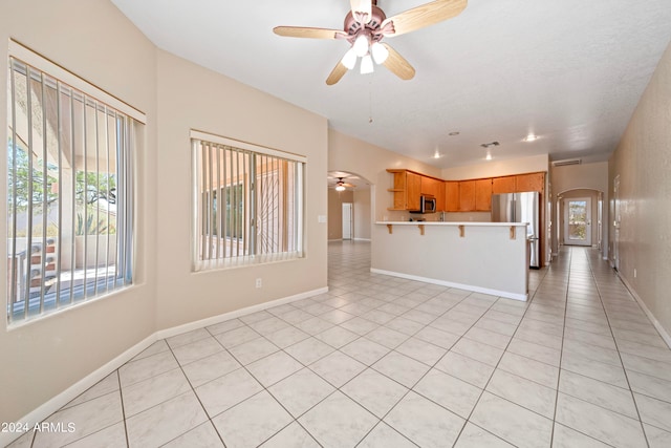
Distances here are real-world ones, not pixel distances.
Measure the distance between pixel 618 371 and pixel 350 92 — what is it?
3670 mm

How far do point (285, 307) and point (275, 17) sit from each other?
3.07 m

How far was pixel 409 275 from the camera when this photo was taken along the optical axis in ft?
16.1

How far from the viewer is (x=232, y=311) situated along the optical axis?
2.92 m

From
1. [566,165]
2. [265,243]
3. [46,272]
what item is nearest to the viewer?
[46,272]

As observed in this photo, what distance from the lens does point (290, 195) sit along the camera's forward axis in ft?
11.7

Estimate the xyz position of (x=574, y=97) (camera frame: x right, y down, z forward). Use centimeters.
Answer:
(308, -164, 320)

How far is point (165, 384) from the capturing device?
5.82 feet

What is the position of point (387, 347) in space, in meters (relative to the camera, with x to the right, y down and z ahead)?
(0.48, 1.14, 2.28)

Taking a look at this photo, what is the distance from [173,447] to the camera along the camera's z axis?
50.4 inches

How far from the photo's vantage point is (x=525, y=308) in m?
3.26

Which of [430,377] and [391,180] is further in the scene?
[391,180]

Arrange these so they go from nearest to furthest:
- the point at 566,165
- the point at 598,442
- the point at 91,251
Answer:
the point at 598,442 → the point at 91,251 → the point at 566,165

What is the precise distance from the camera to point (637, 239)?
11.2ft

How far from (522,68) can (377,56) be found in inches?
75.0

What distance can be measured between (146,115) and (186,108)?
1.33 feet

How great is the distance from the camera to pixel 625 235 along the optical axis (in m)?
4.30

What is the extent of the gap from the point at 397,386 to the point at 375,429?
419 millimetres

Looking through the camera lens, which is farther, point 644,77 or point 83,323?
point 644,77

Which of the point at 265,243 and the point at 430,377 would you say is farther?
the point at 265,243

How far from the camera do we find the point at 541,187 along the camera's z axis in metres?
5.93

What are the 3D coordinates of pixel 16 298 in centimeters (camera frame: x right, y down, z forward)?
(-183, 43, 142)

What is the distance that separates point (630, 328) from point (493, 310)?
4.05 ft
